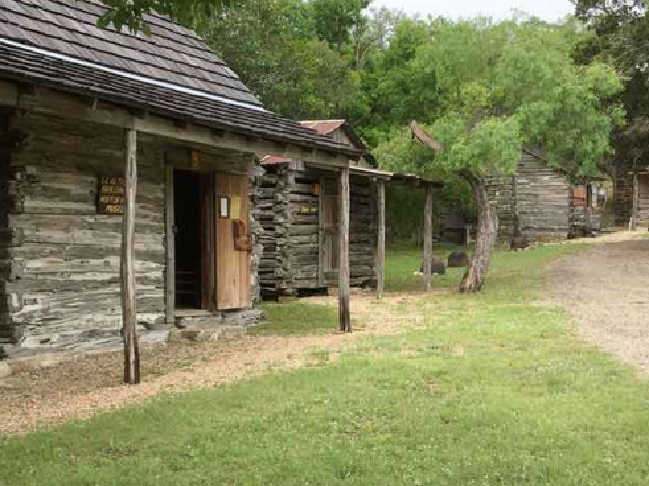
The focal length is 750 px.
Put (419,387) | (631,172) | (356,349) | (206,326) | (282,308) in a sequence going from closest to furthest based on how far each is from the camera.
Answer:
(419,387), (356,349), (206,326), (282,308), (631,172)

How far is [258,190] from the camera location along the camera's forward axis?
16391mm

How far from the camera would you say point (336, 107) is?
105ft

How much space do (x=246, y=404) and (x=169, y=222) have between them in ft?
16.2

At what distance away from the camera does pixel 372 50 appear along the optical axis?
39.6 metres

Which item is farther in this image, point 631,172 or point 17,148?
point 631,172

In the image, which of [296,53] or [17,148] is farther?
[296,53]

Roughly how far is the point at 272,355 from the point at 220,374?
129cm

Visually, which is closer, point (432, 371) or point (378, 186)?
point (432, 371)

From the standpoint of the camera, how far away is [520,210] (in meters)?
34.5

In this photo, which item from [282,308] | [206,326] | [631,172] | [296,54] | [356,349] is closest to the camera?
[356,349]

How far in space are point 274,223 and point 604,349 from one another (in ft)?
29.8

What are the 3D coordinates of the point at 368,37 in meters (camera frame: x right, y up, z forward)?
(2.49, 11.71, 42.72)

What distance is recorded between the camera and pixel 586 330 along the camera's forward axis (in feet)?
37.1

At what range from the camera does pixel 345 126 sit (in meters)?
22.7

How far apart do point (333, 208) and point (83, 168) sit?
9695mm

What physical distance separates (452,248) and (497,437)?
28.6 meters

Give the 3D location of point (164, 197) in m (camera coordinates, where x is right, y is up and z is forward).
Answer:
(-2.33, 0.67, 10.98)

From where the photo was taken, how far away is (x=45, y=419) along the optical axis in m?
6.37

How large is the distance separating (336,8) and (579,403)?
33.9 metres

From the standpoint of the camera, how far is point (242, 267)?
12.4 metres

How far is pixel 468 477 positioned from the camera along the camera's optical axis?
4757 mm

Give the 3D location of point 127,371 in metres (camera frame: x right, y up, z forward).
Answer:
(-2.07, -1.35, 7.90)
